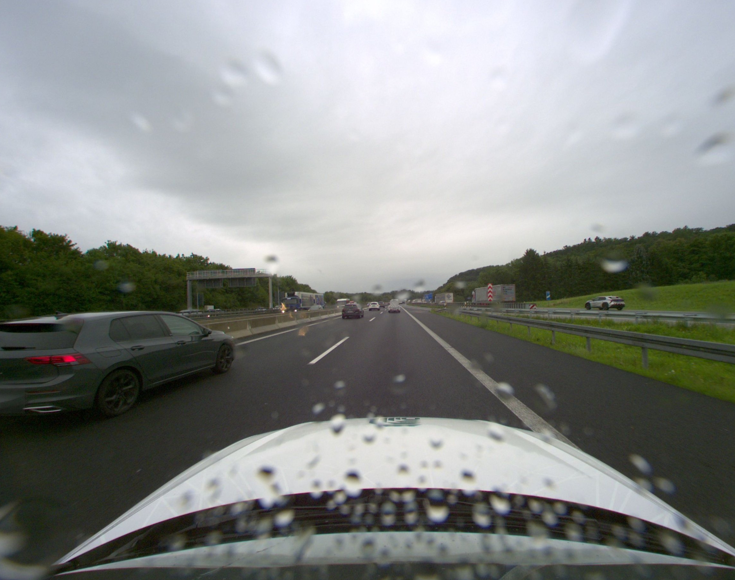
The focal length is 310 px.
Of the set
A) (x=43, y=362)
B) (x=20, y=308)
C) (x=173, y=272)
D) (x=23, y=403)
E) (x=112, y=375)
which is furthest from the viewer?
(x=173, y=272)

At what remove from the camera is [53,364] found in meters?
3.81

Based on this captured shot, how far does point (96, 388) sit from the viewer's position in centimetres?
430

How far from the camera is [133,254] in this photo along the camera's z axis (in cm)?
5869

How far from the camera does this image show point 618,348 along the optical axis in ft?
28.6

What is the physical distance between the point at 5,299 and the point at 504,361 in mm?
54801

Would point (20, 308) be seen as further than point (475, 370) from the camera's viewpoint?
Yes

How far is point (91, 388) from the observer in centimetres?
425

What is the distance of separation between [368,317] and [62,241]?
48.8m

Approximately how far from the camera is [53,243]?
48.9 m

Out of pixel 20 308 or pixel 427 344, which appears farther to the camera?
pixel 20 308

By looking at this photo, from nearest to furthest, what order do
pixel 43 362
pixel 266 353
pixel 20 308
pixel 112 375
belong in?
pixel 43 362 → pixel 112 375 → pixel 266 353 → pixel 20 308

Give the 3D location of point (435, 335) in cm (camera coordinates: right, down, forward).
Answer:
(316, 204, 1388)

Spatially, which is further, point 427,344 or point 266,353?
point 427,344

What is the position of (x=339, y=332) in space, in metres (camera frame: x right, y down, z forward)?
(-1.40, 2.20, 16.32)

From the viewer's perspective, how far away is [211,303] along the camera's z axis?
7576 cm

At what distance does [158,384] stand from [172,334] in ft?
2.77

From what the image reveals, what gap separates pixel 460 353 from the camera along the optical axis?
28.5 feet

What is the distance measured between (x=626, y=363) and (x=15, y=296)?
5774 cm

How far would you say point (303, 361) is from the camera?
8254 mm

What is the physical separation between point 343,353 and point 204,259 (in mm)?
82930

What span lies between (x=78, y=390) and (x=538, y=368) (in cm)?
782

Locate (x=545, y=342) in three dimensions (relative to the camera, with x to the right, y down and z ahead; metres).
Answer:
(6.24, 1.80, 10.30)
